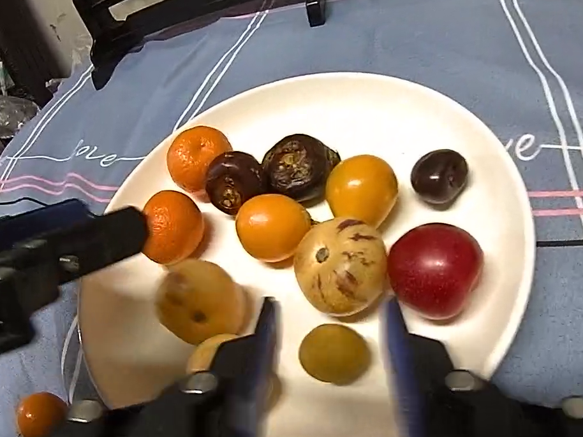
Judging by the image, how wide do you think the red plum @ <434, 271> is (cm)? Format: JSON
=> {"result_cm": 3.9}
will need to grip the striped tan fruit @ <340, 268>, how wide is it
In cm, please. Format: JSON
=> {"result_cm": 4.3}
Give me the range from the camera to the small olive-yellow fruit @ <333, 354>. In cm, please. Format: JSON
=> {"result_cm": 15.6}
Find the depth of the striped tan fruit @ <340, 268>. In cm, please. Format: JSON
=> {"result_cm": 16.4}
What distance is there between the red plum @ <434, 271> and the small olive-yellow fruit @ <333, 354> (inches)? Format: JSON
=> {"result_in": 2.1}
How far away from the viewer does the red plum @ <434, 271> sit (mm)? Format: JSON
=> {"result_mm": 151}
